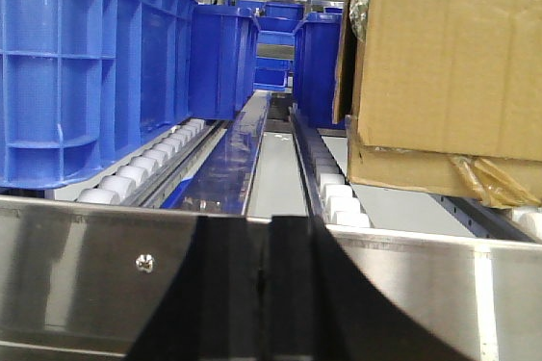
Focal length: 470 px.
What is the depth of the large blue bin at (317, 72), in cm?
72.7
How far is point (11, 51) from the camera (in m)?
0.276
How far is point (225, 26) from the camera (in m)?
0.706
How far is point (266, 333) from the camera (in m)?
0.076
